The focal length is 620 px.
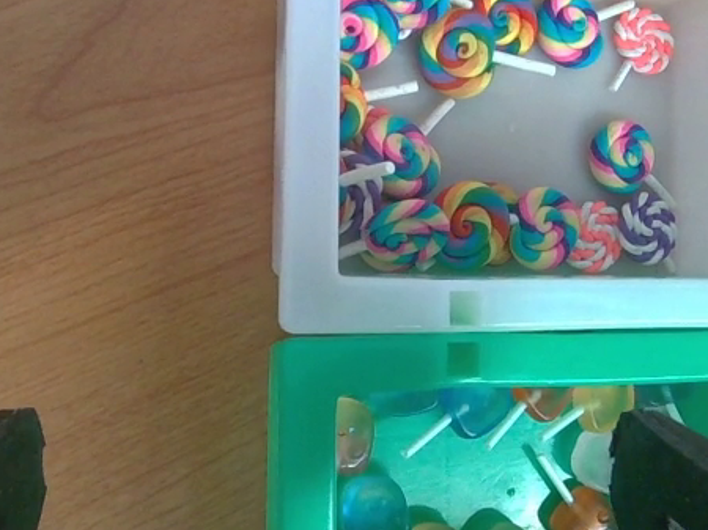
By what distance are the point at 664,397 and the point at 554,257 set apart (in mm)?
64

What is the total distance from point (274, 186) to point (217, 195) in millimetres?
17

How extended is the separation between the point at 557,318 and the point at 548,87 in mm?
115

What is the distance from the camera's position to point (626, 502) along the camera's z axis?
0.094 metres

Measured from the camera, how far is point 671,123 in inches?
8.85

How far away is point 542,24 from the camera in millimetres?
204

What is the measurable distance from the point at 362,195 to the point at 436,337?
6.6cm

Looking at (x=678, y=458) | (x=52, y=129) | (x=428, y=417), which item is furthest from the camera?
(x=428, y=417)

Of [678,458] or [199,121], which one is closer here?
[678,458]

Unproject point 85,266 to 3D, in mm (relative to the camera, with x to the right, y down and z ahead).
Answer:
(-77, 0, 173)

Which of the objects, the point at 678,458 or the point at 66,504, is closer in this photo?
the point at 678,458

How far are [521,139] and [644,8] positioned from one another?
0.228 ft

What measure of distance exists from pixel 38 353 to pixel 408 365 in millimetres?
112

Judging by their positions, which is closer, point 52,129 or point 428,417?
point 52,129

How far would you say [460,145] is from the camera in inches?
7.92

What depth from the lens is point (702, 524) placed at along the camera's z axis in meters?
0.076

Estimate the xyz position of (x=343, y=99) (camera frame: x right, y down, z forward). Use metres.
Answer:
(-0.003, -0.049, 0.179)

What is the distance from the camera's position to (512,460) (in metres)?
0.207

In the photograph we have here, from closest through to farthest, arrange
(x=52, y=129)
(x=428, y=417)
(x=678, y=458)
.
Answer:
(x=678, y=458) → (x=52, y=129) → (x=428, y=417)

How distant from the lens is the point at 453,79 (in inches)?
7.62

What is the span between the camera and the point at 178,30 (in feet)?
0.590

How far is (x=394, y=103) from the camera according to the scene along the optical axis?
193mm

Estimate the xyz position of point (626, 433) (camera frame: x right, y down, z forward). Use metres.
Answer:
(0.040, 0.025, 0.094)
